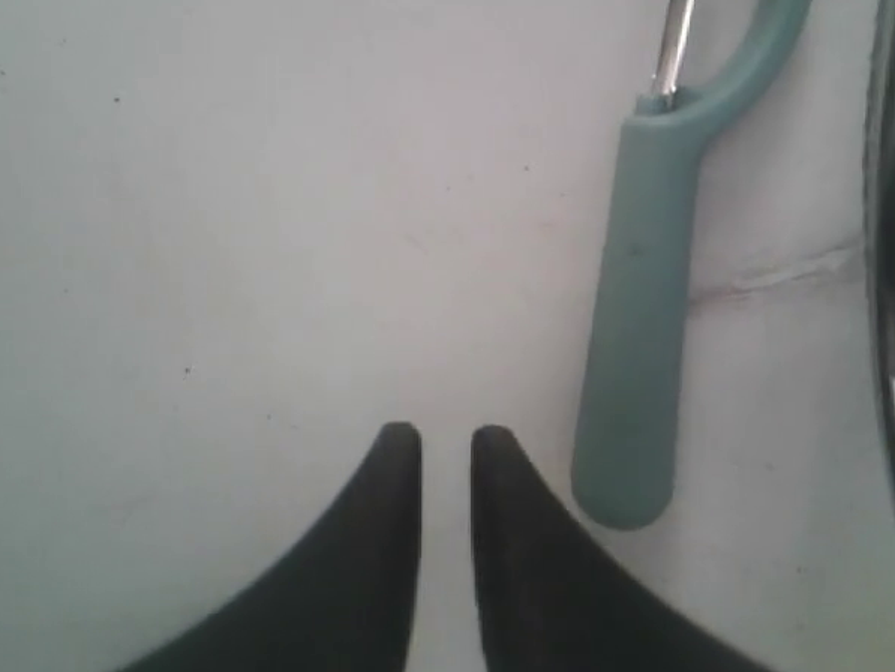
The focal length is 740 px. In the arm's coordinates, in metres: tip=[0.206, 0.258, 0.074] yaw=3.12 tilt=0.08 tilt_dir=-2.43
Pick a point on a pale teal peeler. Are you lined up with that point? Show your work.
Pale teal peeler: pixel (640, 303)
Spot straight below the gripper: (433, 343)
Offset right in the image ~ 0.045 m
Offset up in the image ~ 0.016 m
Image right, in the arm's axes = (cos(yaw), sin(yaw)) = (cos(3.12), sin(3.12)) = (-1.000, 0.022)
Image up, in the arm's axes = (-sin(yaw), cos(yaw)) = (-0.022, -1.000)
Move = offset right * image right + offset up * image up = 0.045 * (-1.000, 0.022) + 0.016 * (-0.022, -1.000) = (-0.045, -0.015) m
New position = tip + move = (0.206, 0.258) + (-0.045, -0.015) = (0.161, 0.243) m
Distance to move = sqrt((-0.045)**2 + (-0.015)**2) = 0.047 m
Lined up (within 0.02 m)? 0.047 >= 0.02, so no
